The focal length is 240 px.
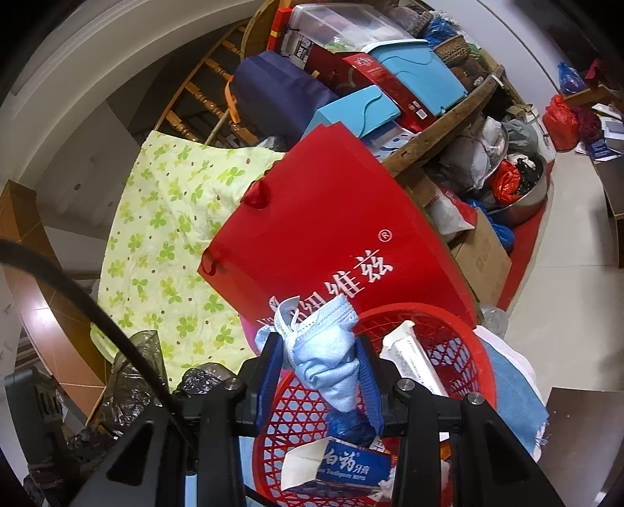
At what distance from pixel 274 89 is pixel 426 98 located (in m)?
0.470

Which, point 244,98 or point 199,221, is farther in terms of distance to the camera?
point 199,221

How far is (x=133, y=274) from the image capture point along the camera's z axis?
3.331 ft

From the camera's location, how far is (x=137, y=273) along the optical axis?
3.348 ft

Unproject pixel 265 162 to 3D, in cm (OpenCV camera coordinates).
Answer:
(-14.8, -33.1, 63.9)

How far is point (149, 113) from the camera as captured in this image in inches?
92.94

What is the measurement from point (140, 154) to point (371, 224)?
5.058 feet

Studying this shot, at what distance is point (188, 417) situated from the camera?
0.062 metres

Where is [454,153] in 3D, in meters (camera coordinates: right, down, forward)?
(0.543, -0.479, 0.737)

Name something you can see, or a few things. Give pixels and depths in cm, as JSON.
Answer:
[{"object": "crumpled blue mask", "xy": [324, 351], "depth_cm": 10.9}, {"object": "red basket", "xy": [460, 351], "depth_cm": 16.7}]

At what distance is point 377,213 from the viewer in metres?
0.236

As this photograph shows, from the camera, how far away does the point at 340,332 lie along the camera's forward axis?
11.4 cm

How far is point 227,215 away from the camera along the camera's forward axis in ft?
2.398

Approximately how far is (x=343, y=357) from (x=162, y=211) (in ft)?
4.325

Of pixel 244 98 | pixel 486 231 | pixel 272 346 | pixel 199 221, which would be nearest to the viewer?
pixel 272 346

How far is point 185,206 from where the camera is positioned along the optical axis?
0.867m

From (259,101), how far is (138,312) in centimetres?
114.5
